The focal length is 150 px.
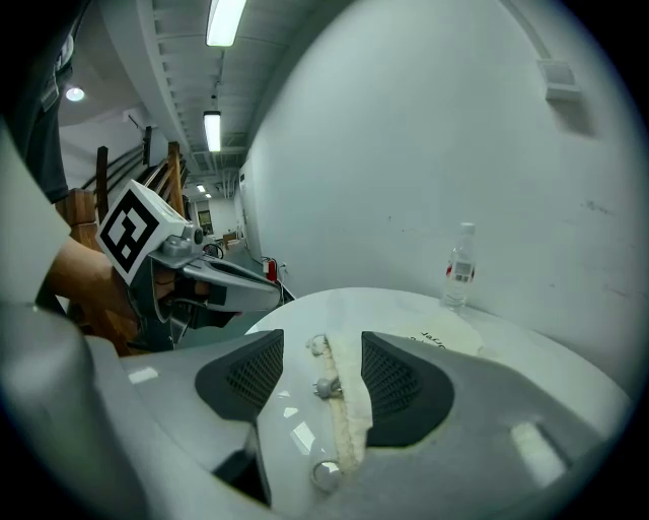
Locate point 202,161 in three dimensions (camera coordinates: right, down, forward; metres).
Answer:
(-2.636, -2.080, 2.525)

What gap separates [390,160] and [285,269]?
1.42m

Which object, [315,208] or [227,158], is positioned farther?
[227,158]

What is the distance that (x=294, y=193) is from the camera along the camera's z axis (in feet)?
3.56

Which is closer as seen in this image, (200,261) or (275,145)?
(200,261)

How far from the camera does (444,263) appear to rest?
374 mm

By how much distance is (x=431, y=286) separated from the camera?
0.42 meters

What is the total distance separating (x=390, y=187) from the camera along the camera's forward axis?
1.542 ft

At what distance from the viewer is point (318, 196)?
837 millimetres

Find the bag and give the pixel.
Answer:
(351, 406)

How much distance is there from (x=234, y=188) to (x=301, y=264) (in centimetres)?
361.3

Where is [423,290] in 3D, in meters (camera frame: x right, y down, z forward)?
(0.328, 0.111, 0.443)

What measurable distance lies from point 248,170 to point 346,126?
7.873 feet

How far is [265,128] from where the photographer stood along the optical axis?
4.570 feet

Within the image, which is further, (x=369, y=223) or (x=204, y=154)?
(x=204, y=154)

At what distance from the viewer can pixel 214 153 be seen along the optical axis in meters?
2.31

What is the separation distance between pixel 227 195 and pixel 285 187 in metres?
3.28

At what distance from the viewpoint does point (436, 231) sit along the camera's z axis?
0.38m
